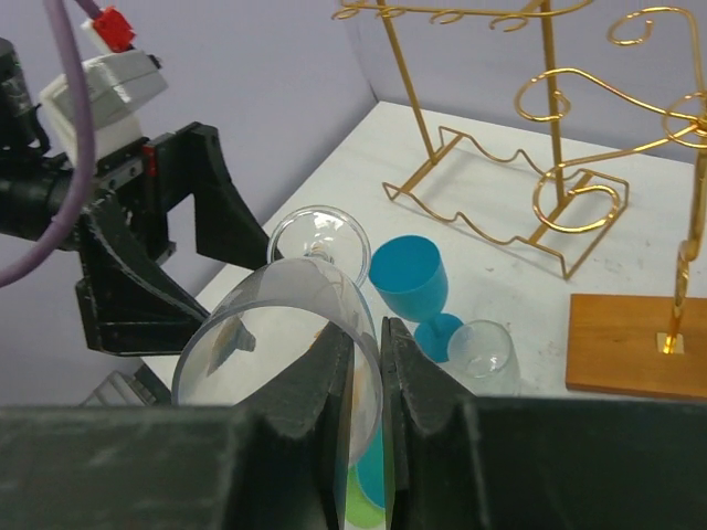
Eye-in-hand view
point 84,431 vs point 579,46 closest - point 84,431
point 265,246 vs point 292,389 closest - point 292,389
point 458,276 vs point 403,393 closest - point 403,393
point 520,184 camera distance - 751 mm
